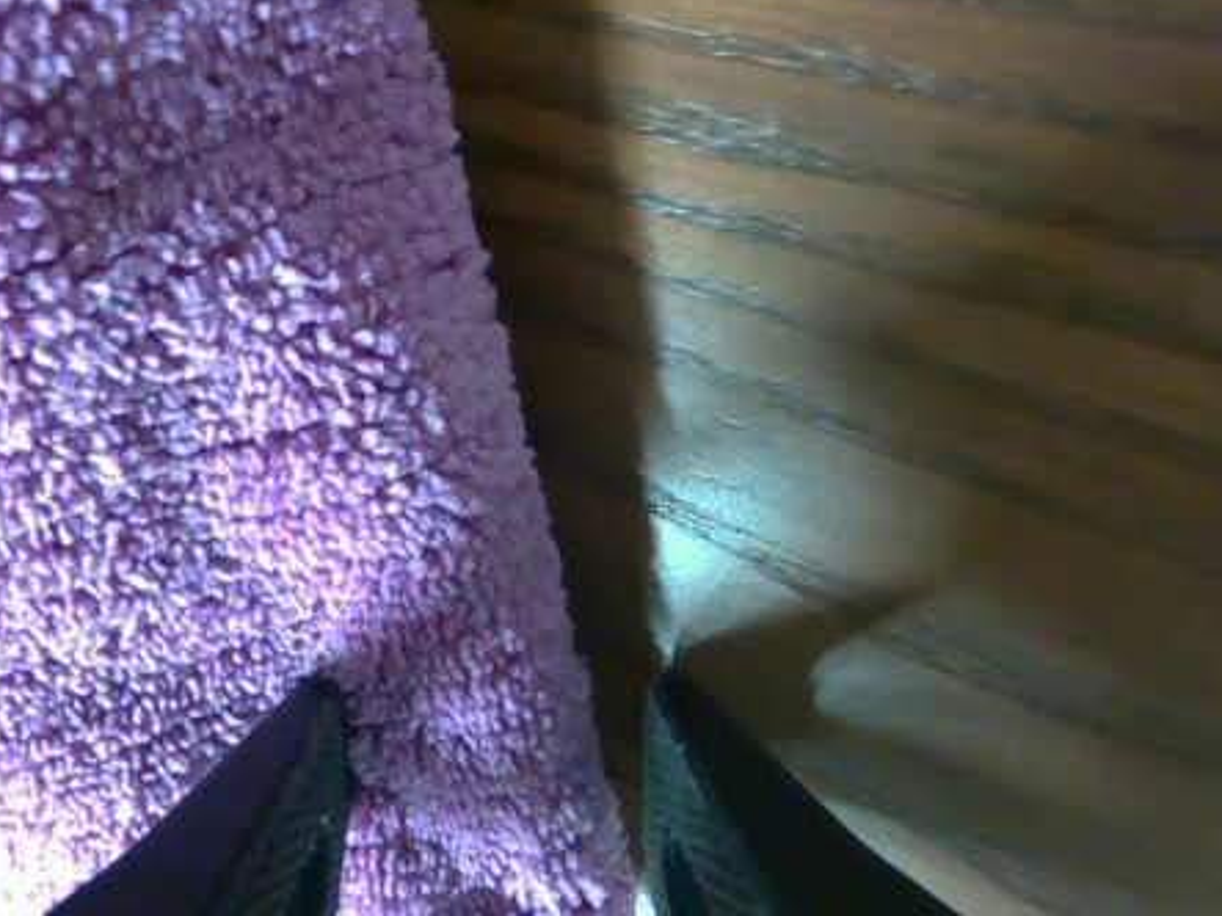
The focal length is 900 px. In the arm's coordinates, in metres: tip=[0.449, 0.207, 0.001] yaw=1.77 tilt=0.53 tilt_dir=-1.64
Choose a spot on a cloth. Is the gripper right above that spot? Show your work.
Cloth: at (73, 473)
Going straight down, the gripper lands at: (483, 744)
Error right in the image ≈ -0.042 m
Error up in the image ≈ 0.027 m
Image right, in the arm's axes = (cos(yaw), sin(yaw)) = (cos(1.77), sin(1.77)) = (-0.198, 0.980)
Image up, in the arm's axes = (-sin(yaw), cos(yaw)) = (-0.980, -0.198)
Move = error right × image right + error up × image up = -0.042 × (-0.198, 0.980) + 0.027 × (-0.980, -0.198) = (-0.018, -0.047) m
Goal = tip + move = (0.449, 0.207) + (-0.018, -0.047) = (0.431, 0.160) m
Length of the move = √((-0.018)² + (-0.047)²) = 0.050 m
Lined up (within 0.02 m)? 0.050 ≥ 0.02, so no
